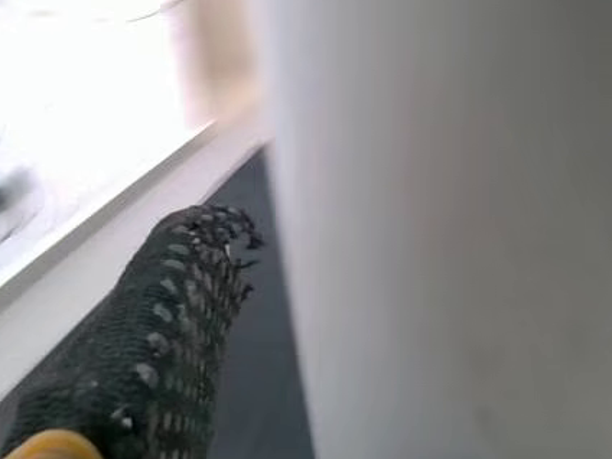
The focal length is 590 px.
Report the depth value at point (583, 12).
About 1.5 inches

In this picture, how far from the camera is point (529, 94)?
About 1.6 inches

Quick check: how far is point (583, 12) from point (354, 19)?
About 1.1 inches

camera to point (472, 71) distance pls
About 1.6 inches

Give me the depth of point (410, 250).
About 1.9 inches

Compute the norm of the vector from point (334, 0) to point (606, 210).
About 1.4 inches

